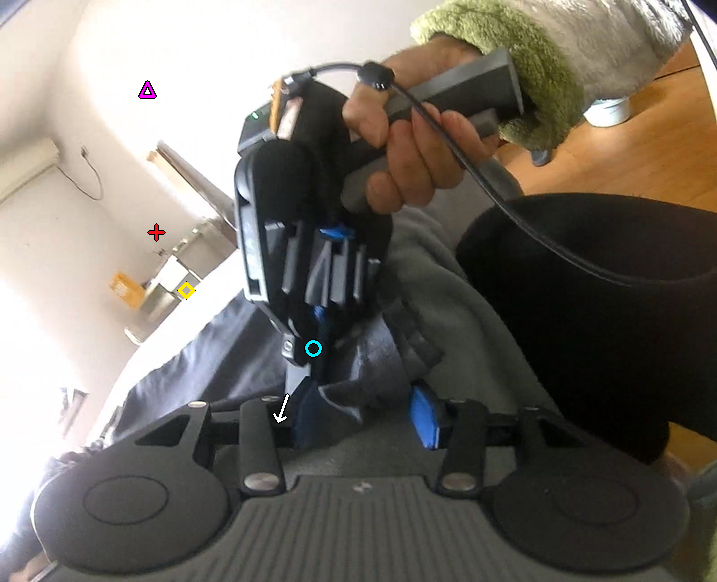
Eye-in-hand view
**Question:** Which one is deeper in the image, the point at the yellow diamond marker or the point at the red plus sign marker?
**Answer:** point at the red plus sign marker

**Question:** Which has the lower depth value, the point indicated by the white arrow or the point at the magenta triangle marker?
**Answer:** point indicated by the white arrow

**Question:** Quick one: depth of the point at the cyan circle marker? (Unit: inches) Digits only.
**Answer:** 7.3

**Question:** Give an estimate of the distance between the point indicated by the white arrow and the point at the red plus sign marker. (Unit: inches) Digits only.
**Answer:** 105.3

